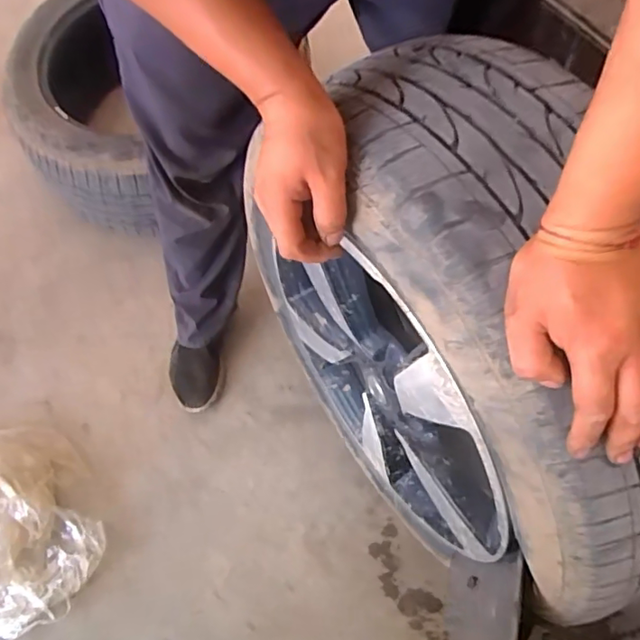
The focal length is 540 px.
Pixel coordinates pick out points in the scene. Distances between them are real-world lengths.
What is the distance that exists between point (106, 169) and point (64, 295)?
29.7cm

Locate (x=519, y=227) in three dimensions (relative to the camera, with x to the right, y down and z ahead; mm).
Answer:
(137, -59, 398)

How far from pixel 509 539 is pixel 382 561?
438 mm

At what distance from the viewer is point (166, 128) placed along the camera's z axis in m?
0.735

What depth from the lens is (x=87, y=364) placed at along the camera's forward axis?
1126mm

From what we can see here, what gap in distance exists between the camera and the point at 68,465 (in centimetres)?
99.3

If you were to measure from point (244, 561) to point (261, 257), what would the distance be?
0.533 metres

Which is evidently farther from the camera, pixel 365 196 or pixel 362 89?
pixel 362 89

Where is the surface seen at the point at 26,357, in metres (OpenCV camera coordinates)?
(-0.628, 0.086, 1.137)

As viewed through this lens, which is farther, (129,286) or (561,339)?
(129,286)

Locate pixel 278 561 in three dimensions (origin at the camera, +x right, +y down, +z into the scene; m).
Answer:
(-0.074, 0.436, 0.913)

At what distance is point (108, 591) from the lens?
867 mm

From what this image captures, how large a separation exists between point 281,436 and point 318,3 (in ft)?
2.232

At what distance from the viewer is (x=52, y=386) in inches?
43.27

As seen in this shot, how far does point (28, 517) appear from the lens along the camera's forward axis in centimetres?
89.5

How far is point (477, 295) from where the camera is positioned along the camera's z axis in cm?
38.8

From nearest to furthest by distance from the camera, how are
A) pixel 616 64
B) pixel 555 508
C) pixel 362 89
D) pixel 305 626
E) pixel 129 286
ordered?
pixel 616 64 < pixel 555 508 < pixel 362 89 < pixel 305 626 < pixel 129 286

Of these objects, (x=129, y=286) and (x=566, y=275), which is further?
(x=129, y=286)

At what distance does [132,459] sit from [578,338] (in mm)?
885

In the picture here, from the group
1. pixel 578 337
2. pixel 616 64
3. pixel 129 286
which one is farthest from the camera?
pixel 129 286

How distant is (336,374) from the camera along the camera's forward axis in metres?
0.895

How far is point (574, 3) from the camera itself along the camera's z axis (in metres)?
1.228

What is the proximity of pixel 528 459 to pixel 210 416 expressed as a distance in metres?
0.760
